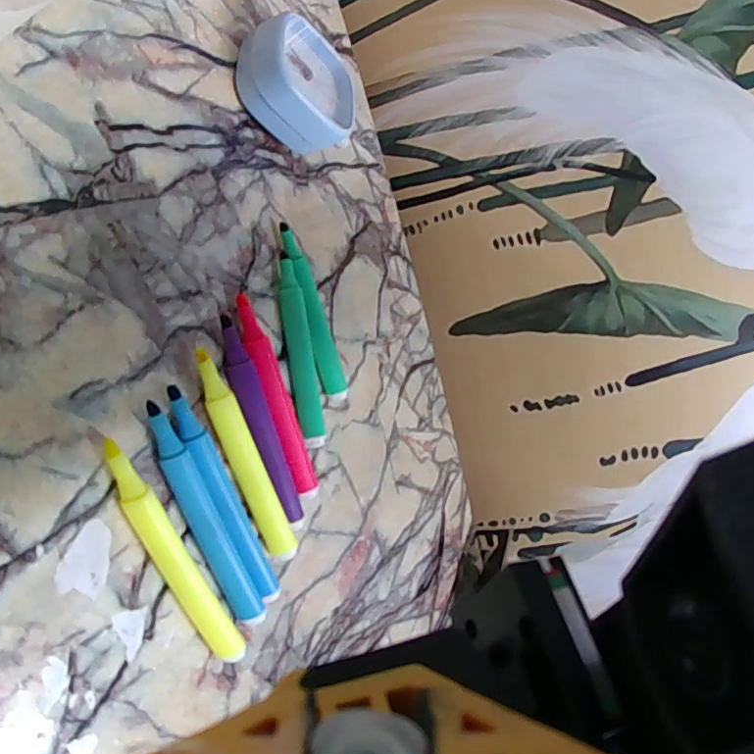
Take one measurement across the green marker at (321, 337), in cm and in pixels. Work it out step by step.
Real size: about 11.8 cm
Opposite edges: (290, 227), (339, 401)
Apparent size = sqrt((339 - 290)^2 + (401 - 227)^2) = 181 px
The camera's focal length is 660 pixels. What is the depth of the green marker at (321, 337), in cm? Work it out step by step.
Distance = focal length * real size / apparent size = 660 * 11.8 / 181 = 43.0 cm
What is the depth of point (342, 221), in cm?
52.0
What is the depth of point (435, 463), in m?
0.645
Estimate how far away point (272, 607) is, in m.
0.340
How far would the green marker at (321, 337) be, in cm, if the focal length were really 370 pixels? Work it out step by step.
Distance = focal length * real size / apparent size = 370 * 11.8 / 181 = 24.1 cm
